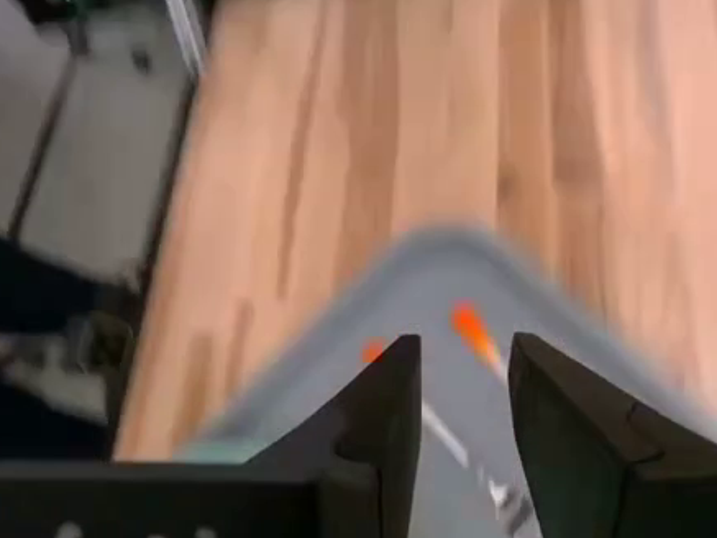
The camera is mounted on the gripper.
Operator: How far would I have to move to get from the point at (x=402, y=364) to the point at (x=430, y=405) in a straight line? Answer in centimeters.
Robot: roughly 29.6 centimeters
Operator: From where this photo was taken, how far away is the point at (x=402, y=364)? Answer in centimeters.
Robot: It's 8.8 centimeters away.
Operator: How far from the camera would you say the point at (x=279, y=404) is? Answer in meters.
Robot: The point at (x=279, y=404) sits about 0.415 meters away.
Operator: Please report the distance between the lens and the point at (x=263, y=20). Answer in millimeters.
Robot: I'd estimate 569 millimeters.
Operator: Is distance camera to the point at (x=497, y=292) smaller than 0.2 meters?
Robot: No
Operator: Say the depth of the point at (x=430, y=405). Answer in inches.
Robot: Roughly 14.5 inches.
